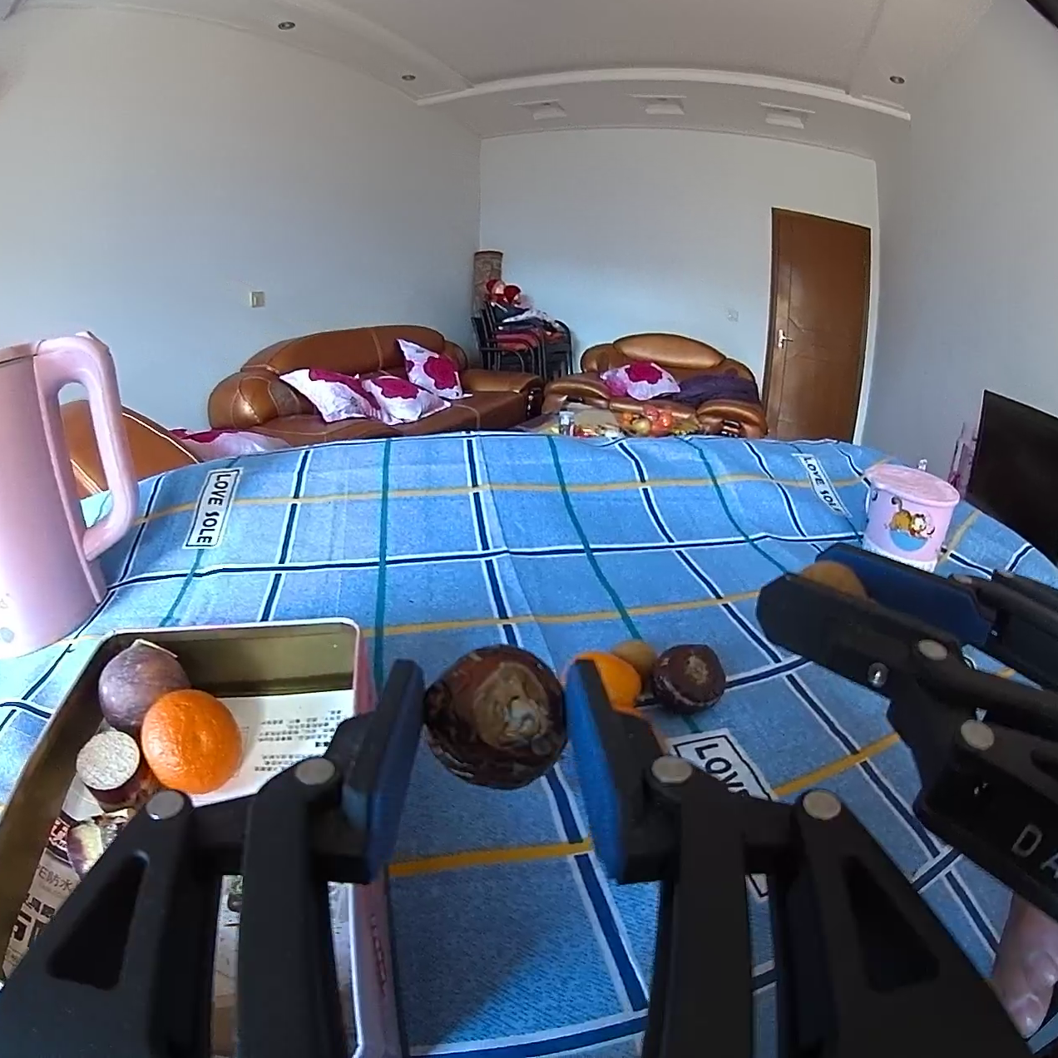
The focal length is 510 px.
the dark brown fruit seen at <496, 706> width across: 3.4 centimetres
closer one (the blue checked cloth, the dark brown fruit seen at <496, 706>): The dark brown fruit
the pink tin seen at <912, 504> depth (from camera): 33.4 centimetres
